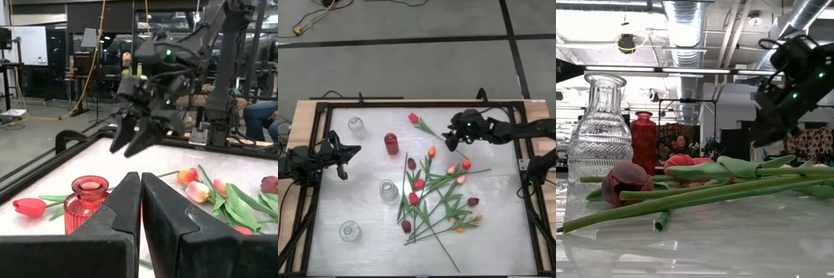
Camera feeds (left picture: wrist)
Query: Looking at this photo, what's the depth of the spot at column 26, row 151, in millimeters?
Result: 2885 millimeters
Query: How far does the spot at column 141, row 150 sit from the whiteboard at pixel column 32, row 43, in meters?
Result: 5.552 meters
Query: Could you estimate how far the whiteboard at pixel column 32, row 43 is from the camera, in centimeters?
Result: 510.0 centimeters
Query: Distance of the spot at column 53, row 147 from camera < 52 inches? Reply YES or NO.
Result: NO
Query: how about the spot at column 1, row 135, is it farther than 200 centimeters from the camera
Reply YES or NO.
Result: YES
